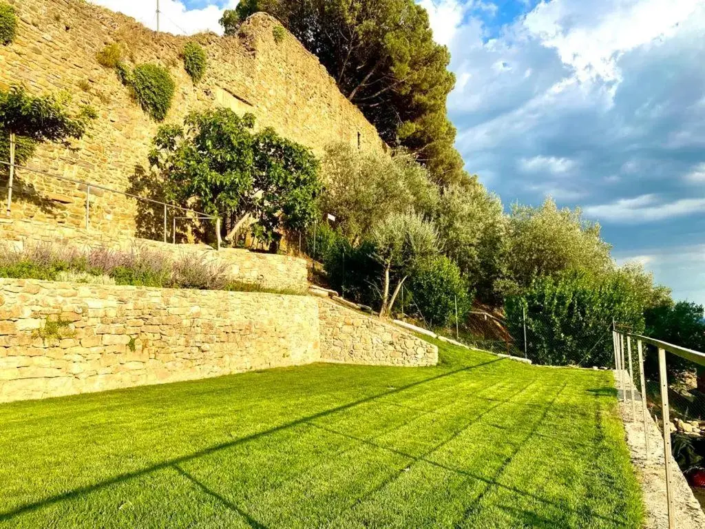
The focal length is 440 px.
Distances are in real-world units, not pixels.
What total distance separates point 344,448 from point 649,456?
10.4 ft

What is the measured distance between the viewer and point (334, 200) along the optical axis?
21.1 metres

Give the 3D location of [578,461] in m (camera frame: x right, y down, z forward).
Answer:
(2.21, 1.93, 4.28)

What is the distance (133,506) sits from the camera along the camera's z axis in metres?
2.96

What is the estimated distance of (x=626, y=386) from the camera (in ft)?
31.6

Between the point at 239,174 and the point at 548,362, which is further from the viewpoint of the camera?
the point at 548,362

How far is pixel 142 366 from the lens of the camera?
321 inches

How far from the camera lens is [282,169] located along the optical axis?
14859mm

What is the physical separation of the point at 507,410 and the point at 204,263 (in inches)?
327

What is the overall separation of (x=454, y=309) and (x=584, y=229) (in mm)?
12434

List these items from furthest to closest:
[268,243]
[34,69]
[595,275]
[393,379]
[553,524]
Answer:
[595,275], [268,243], [34,69], [393,379], [553,524]

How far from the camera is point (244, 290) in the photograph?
11.5 m

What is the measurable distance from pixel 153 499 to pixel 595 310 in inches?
651

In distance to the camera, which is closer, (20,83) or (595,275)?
(20,83)

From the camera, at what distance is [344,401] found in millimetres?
6902

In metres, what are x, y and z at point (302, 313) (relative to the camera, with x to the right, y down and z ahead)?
(-1.50, 1.48, 13.15)

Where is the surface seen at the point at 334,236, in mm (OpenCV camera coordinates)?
(-761, -1208, 18953)

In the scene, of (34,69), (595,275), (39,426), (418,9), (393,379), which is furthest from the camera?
(418,9)

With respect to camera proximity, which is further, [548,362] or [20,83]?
[548,362]

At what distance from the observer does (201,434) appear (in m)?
4.70

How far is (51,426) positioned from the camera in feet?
16.2

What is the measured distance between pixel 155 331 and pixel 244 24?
19301mm

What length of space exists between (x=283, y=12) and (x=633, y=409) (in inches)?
1179
